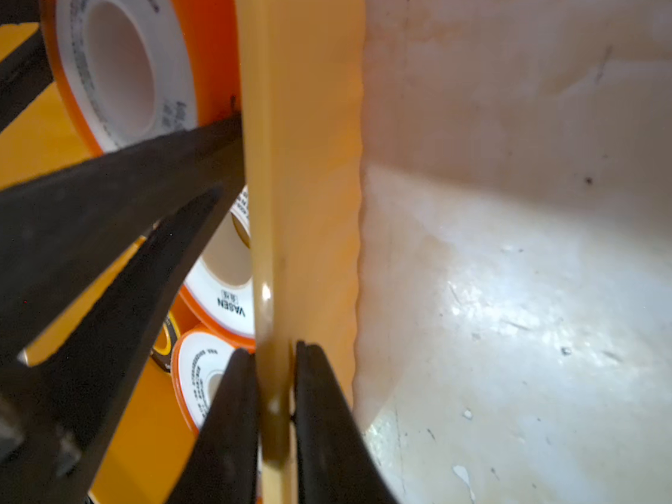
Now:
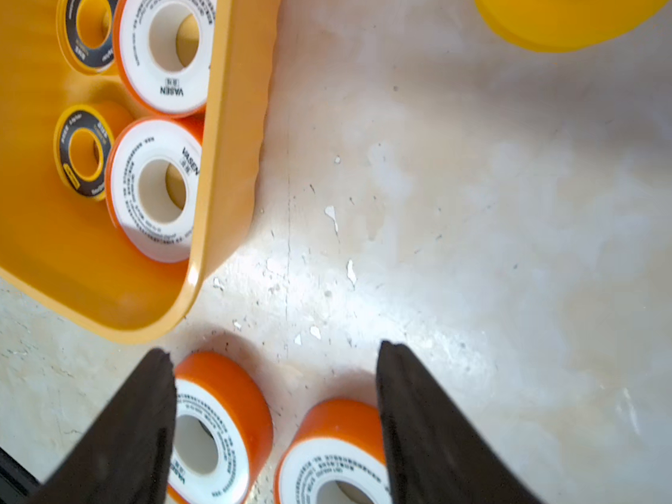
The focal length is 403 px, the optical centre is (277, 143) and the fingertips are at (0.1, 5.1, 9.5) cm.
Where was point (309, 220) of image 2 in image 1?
[430, 470]
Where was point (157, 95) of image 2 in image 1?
[216, 307]
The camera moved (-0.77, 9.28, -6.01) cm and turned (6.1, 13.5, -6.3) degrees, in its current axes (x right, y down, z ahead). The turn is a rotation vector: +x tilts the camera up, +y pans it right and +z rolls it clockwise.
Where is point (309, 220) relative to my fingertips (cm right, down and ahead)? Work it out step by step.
Match in image 1: (430, 470)
Lens distortion: small
Corrected for the turn = (430, 470) rotated by (-6.1, -13.5, 6.3) degrees = (298, 539)
Shift in y = 539 − 220 = 319 px
Pixels from centre = 539 − 143 = 396 px
Depth = (focal length × move down − pixels from centre × move ahead) ÷ shift = (403 × 9.28 − 396 × (-6.01)) ÷ 319 = (3739.84 − (-2379.96)) ÷ 319 = 6119.8 ÷ 319 = 19.2 cm
Right of the camera ≈ 1.5 cm
Down from the camera ≈ 3.4 cm
From the fingertips = (right, down, depth) − fingertips = (1.5, 3.4, 19.2) − (0.1, 5.1, 9.5) = (1.4, -1.7, 9.7) cm
Between the fingers? no
